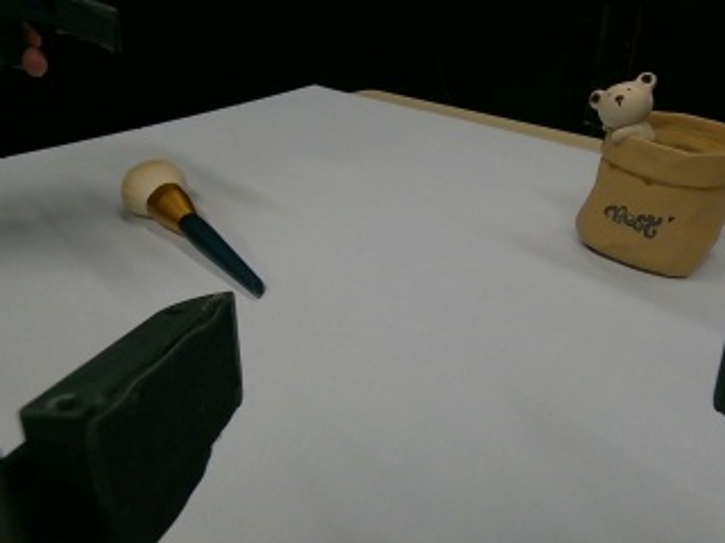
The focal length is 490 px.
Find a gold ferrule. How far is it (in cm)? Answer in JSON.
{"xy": [168, 202], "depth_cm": 34.0}
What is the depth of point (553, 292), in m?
0.28
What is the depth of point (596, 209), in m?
0.30
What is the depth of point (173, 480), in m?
0.07
